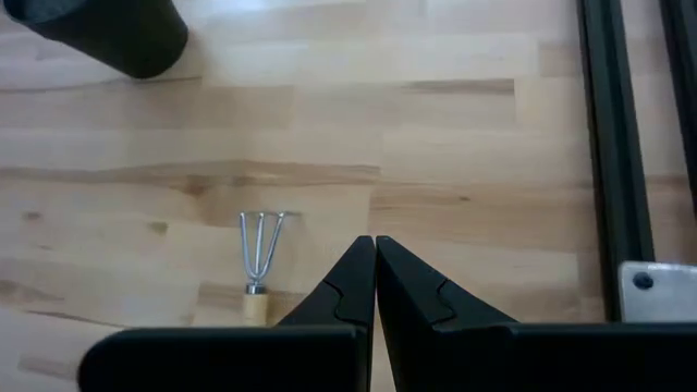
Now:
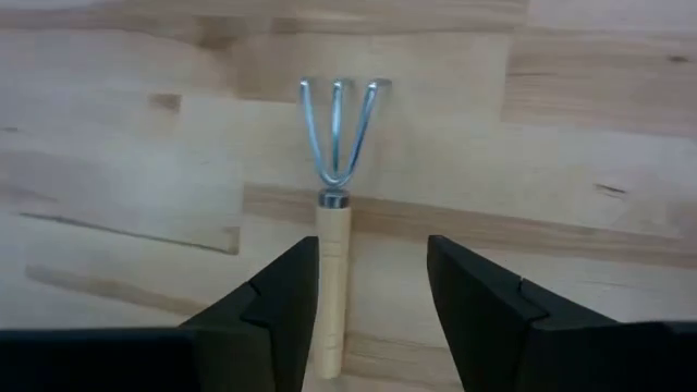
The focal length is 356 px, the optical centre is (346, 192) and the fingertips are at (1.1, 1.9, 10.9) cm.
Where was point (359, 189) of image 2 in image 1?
[278, 286]
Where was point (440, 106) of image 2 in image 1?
[330, 228]
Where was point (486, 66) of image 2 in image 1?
[357, 204]
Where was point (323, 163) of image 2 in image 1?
[250, 265]
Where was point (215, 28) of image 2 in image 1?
[196, 182]
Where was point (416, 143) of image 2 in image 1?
[314, 252]
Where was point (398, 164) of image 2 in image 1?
[304, 268]
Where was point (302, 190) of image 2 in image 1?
[238, 285]
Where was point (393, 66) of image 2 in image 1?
[303, 205]
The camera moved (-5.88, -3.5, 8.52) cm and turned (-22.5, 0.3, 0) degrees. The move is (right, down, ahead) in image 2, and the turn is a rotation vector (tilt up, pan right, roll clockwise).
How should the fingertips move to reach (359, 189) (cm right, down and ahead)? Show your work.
In image 1: (278, 286)
Lens distortion: small
Corrected for the turn = (278, 286) rotated by (22.5, -0.3, 0) degrees = (278, 144)
Disparity in x = 278 - 359 = -81 px
Pixels from centre = 278 - 346 = -68 px
Depth = (focal length * move right - pixels from centre * move ahead) / disparity = (356 * (-5.88) - (-68) * 8.52) / (-81) = (-2093.28 - (-579.36)) / (-81) = -1513.92 / (-81) = 18.7 cm
Right of the camera = (x - centre x) * depth / focal length = (359 - 346) * 18.7 / 356 = 0.7 cm
Down from the camera = (y - centre y) * depth / focal length = (189 - 192) * 18.7 / 356 = -0.2 cm
From the fingertips = (right, down, depth) - fingertips = (0.7, -0.2, 18.7) - (1.1, 1.9, 10.9) = (-0.4, -2.1, 7.8) cm
Between the fingers? no
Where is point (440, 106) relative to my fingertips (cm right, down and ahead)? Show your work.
In image 1: (330, 228)
Lens distortion: small
Corrected for the turn = (330, 228) rotated by (22.5, -0.3, 0) degrees = (327, 85)
Disparity in x = 327 - 440 = -113 px
Pixels from centre = 327 - 346 = -19 px
Depth = (focal length * move right - pixels from centre * move ahead) / disparity = (356 * (-5.88) - (-19) * 8.52) / (-113) = (-2093.28 - (-161.88)) / (-113) = -1931.4 / (-113) = 17.1 cm
Right of the camera = (x - centre x) * depth / focal length = (440 - 346) * 17.1 / 356 = 4.5 cm
Down from the camera = (y - centre y) * depth / focal length = (106 - 192) * 17.1 / 356 = -4.1 cm
From the fingertips = (right, down, depth) - fingertips = (4.5, -4.1, 17.1) - (1.1, 1.9, 10.9) = (3.4, -6.0, 6.2) cm
Between the fingers? no
